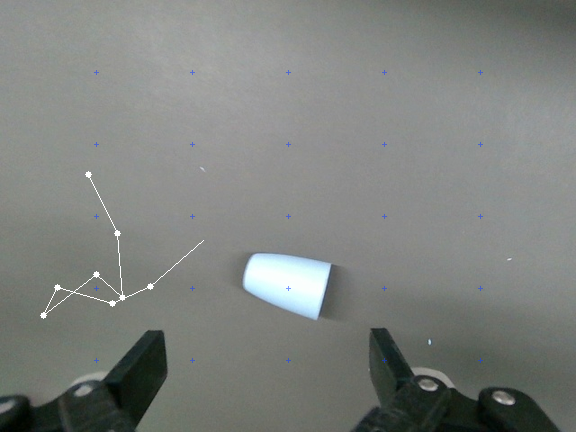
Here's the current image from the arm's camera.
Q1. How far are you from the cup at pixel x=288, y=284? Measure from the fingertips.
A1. ~27.9 centimetres

